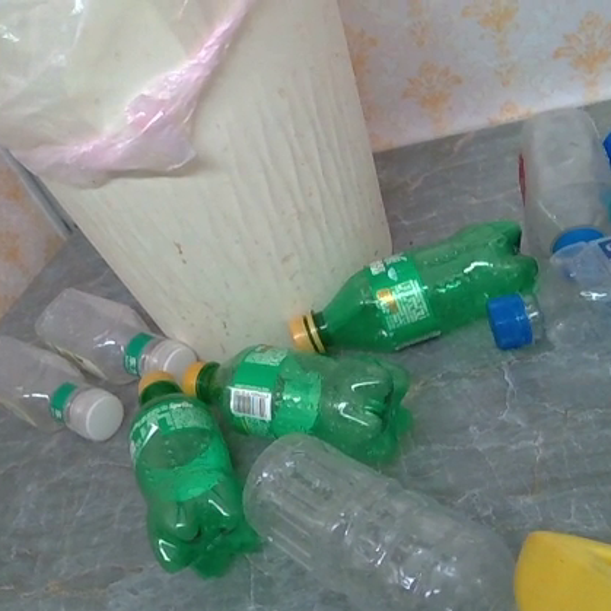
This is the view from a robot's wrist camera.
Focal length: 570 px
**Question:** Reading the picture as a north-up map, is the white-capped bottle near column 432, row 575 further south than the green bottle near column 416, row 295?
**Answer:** yes

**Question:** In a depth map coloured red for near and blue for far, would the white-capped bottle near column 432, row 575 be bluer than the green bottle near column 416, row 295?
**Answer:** no

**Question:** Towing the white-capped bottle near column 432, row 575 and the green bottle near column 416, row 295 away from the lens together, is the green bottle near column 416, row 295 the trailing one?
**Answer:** no

